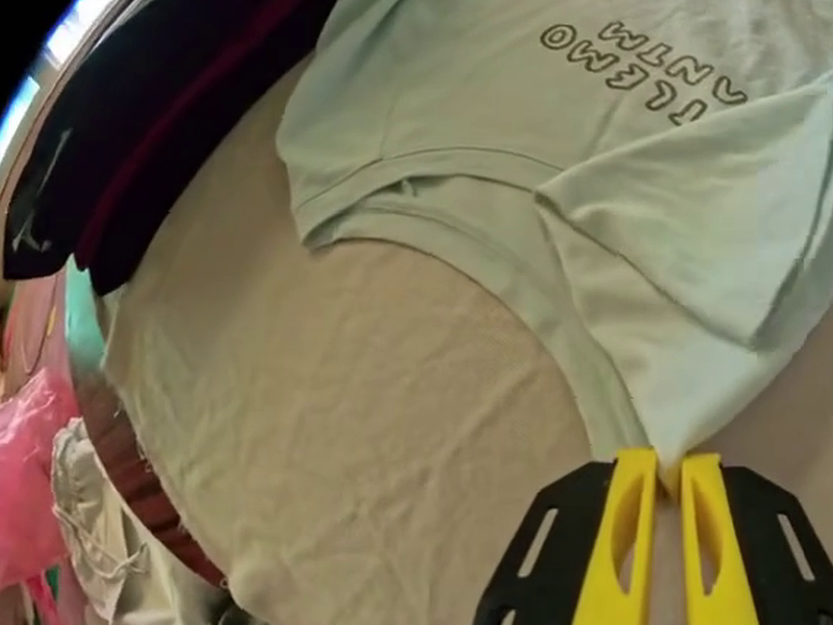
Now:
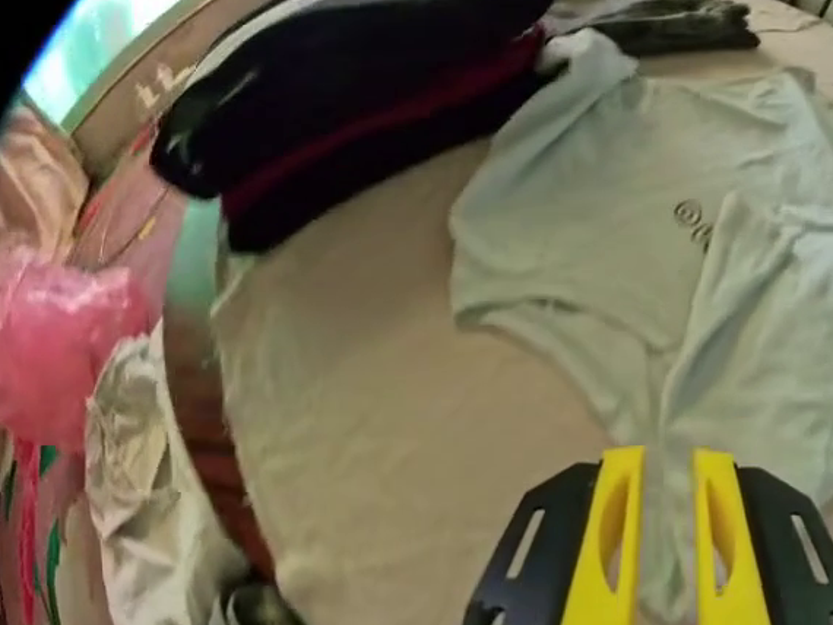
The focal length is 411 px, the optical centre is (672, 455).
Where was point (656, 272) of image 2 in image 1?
[529, 107]
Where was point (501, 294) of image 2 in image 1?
[349, 196]
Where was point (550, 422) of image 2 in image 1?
[436, 321]
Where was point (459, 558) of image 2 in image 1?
[383, 512]
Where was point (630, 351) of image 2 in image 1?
[515, 207]
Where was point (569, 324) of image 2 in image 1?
[434, 200]
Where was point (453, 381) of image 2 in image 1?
[323, 315]
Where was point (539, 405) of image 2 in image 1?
[420, 304]
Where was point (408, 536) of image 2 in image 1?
[327, 506]
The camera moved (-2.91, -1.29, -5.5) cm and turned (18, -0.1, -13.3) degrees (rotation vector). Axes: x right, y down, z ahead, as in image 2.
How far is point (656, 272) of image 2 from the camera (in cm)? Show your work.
Match in image 1: (529, 107)
Lens distortion: too large to triangulate
Estimated depth ≈ 28.7 cm
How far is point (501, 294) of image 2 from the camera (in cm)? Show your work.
Match in image 1: (349, 196)
Lens distortion: too large to triangulate
Estimated depth ≈ 25.3 cm
